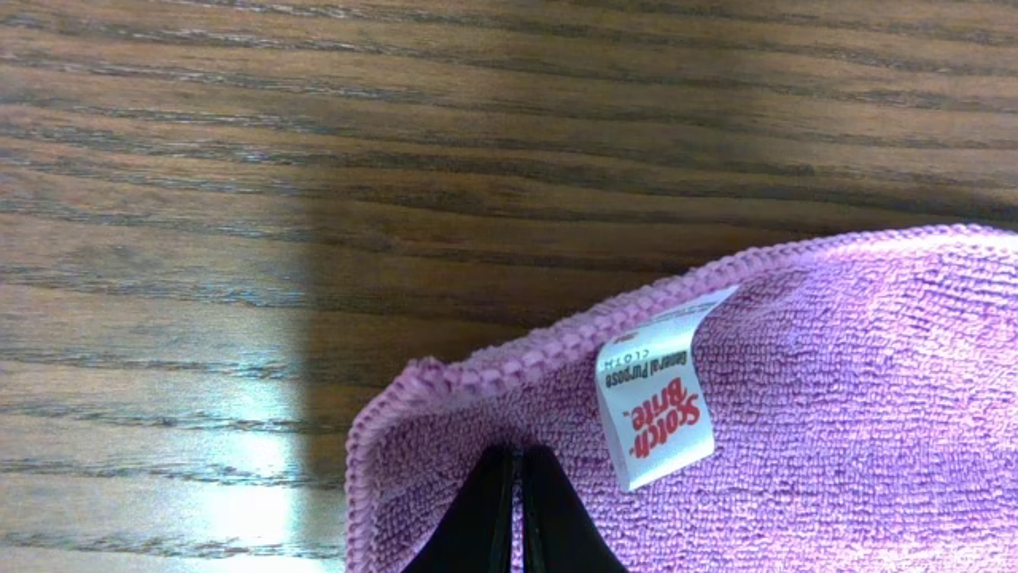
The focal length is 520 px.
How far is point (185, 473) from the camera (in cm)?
9.0
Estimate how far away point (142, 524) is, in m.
0.090
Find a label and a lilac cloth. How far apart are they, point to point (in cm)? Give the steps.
Label: pixel (656, 416), depth ≈ 9.1 cm
Lilac cloth: pixel (856, 347), depth ≈ 9.8 cm
Offset in the image plane ≈ 4.2 cm
Depth offset = 9.8 - 9.1 = 0.7 cm
Total distance = √(offset in the image plane² + depth offset²) = √(4.2² + 0.7²) = 4.3 cm
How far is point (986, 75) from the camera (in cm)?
9.8
